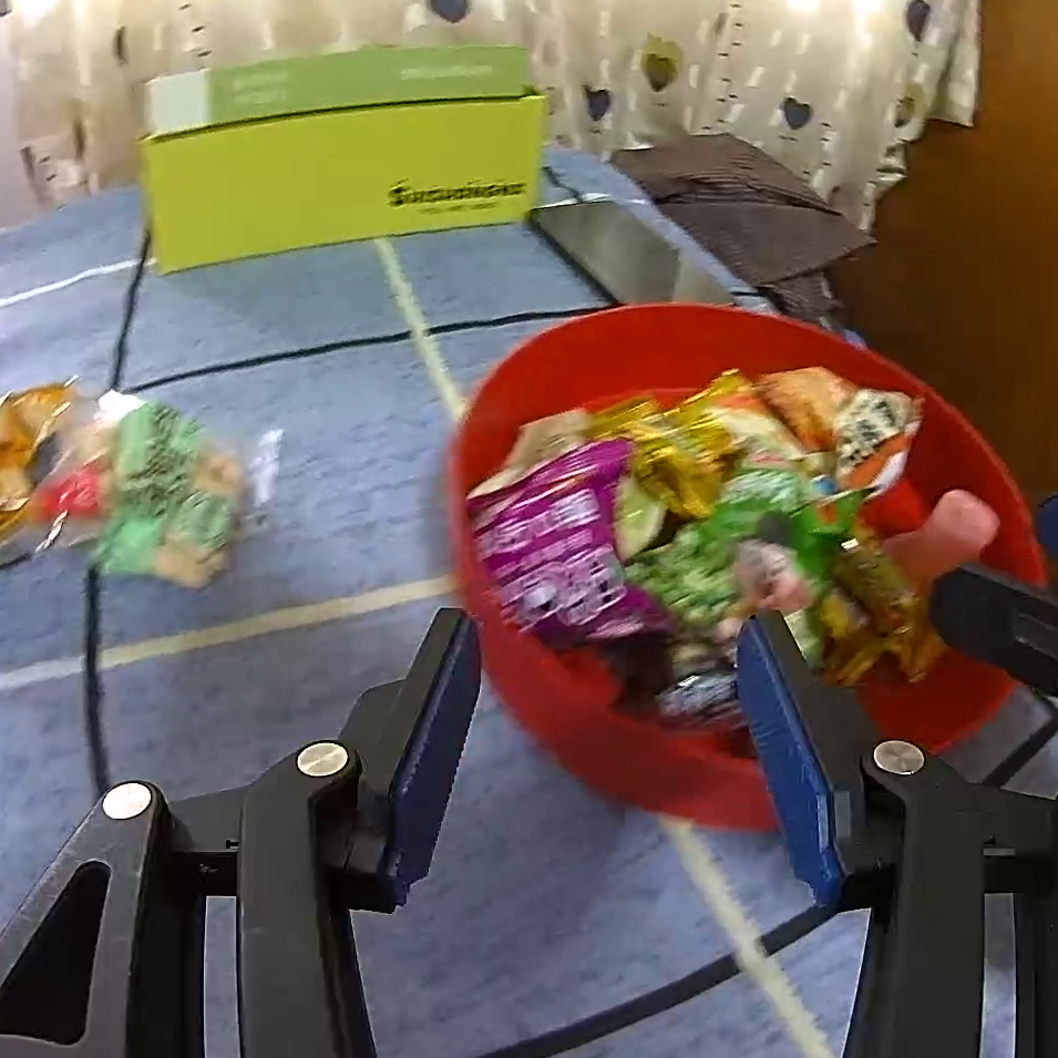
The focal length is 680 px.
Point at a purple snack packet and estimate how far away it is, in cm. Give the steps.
Location: (542, 533)
Edges: (546, 462), (585, 640)
Size in pixels = sqrt((585 - 546)^2 + (640 - 462)^2) = 182 px
Actual size: about 5.5 cm
Distance = focal length * actual size / size in pixels = 680 * 5.5 / 182 = 20.5 cm
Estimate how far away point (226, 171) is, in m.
0.339
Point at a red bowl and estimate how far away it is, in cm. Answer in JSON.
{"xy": [597, 358], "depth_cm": 29.2}
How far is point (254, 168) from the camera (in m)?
0.347
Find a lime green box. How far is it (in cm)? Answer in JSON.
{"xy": [289, 153], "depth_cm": 35.1}
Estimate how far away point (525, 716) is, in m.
0.187
